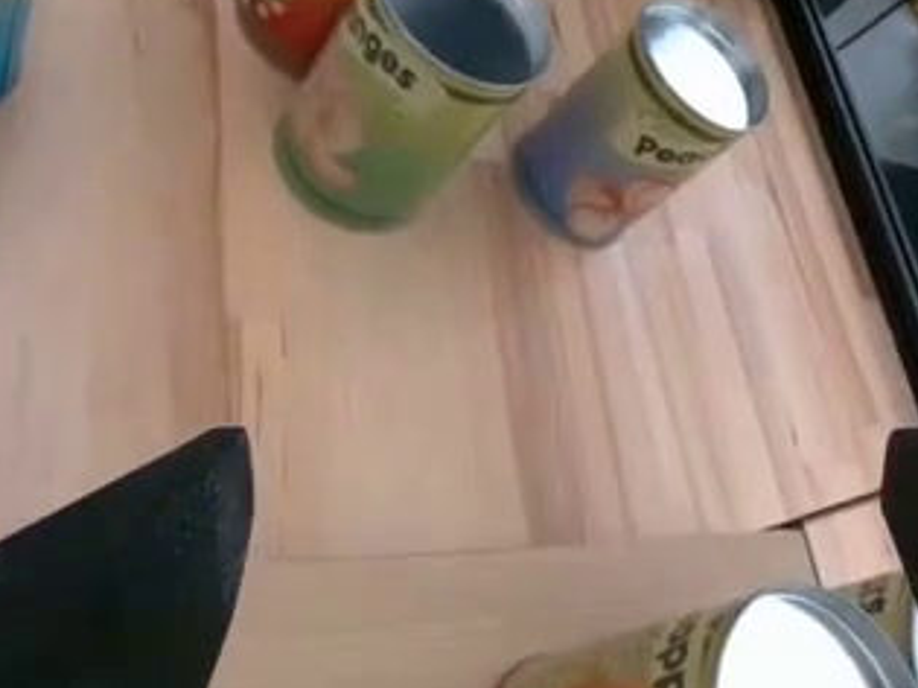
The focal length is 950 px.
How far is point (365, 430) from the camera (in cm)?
34.1
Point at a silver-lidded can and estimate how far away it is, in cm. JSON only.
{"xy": [665, 103], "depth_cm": 37.2}
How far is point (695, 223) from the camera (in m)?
0.495
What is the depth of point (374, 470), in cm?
33.6
